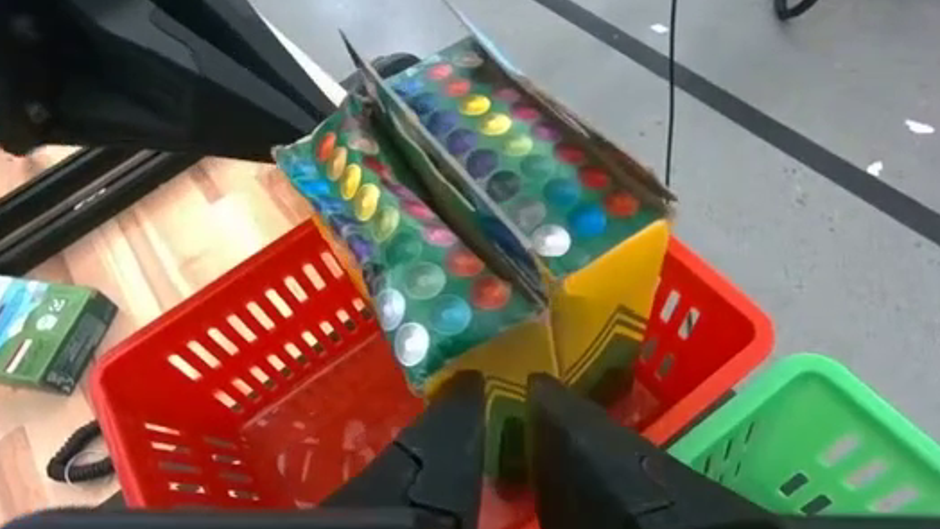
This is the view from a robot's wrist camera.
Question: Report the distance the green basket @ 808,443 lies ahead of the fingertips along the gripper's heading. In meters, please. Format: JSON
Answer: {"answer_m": 0.025}

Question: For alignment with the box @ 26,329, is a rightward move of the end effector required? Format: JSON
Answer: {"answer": false}

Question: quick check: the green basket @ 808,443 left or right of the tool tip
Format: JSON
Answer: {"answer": "right"}

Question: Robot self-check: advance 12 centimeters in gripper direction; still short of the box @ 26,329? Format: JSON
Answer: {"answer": true}

